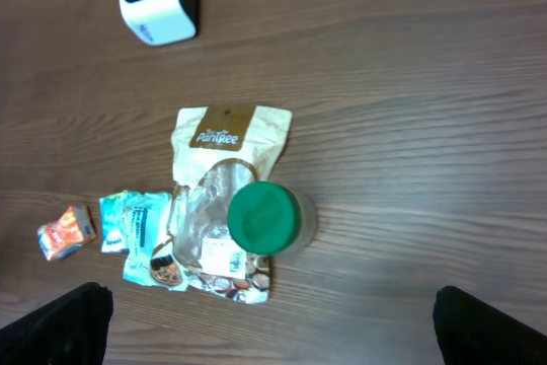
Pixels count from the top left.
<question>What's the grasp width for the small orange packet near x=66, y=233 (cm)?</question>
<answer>4.6 cm</answer>
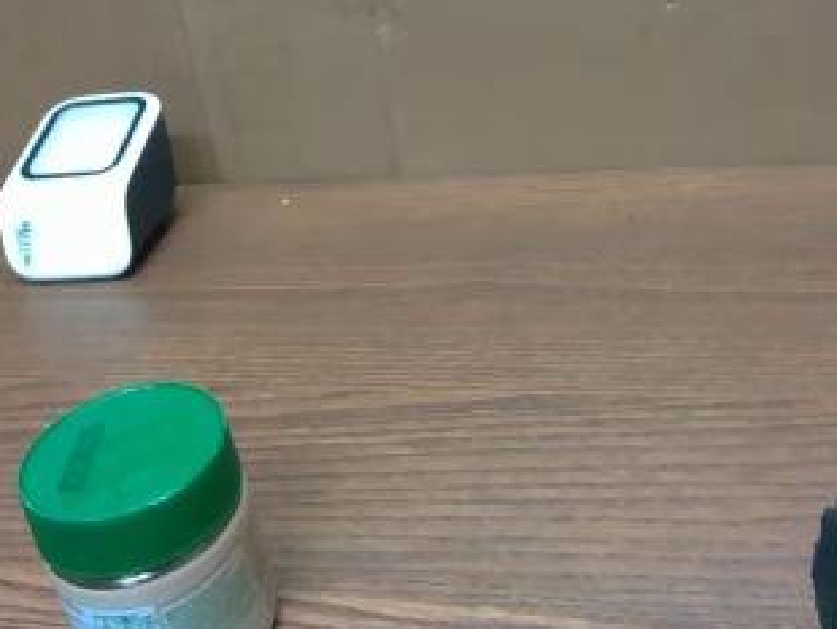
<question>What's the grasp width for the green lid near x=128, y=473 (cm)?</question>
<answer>6.1 cm</answer>
